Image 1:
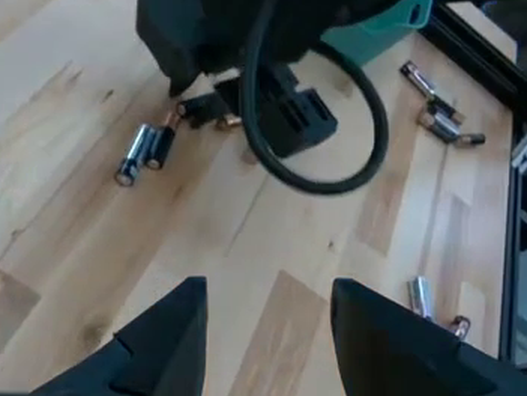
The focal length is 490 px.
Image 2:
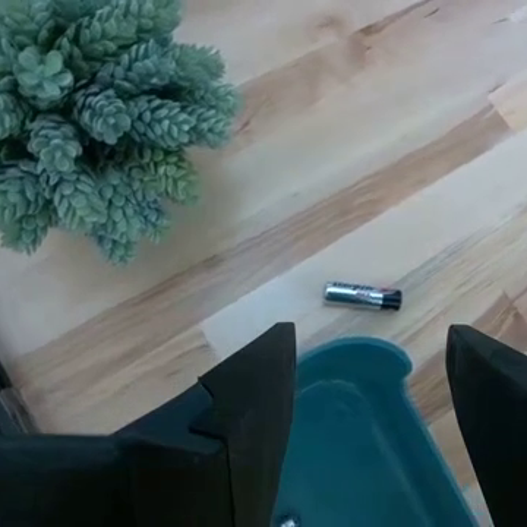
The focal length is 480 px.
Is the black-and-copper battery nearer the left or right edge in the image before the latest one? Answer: Left.
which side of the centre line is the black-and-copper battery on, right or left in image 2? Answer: Right.
